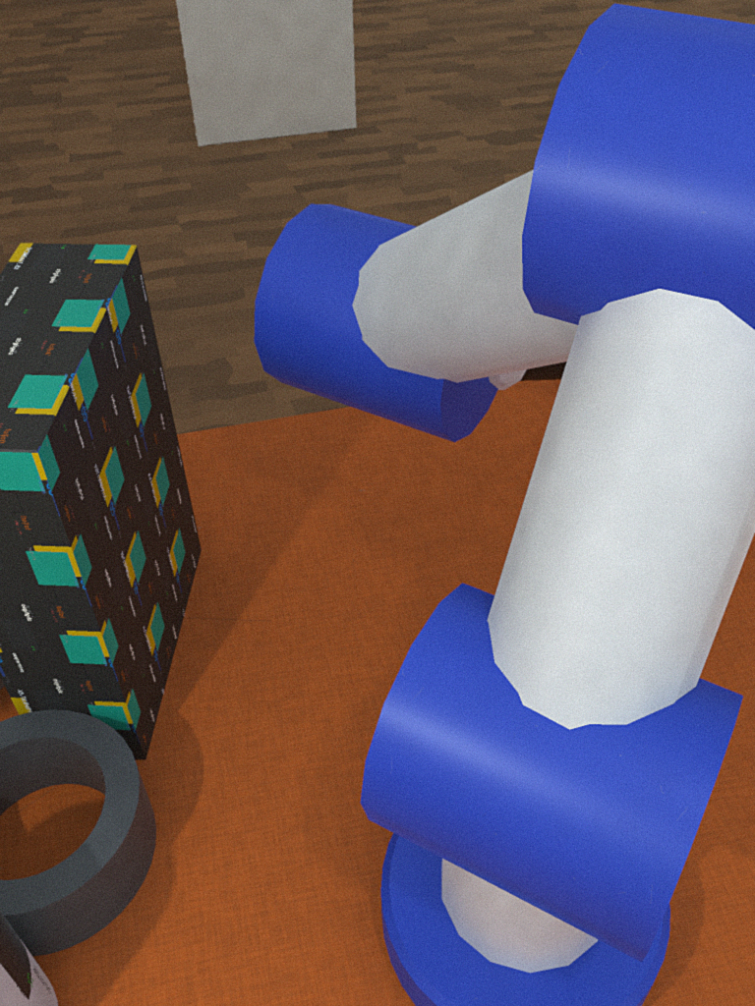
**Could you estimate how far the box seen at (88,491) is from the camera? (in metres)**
0.437

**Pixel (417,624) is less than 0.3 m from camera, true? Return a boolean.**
False

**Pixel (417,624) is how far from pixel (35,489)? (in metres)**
0.284

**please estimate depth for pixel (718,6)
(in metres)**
3.813

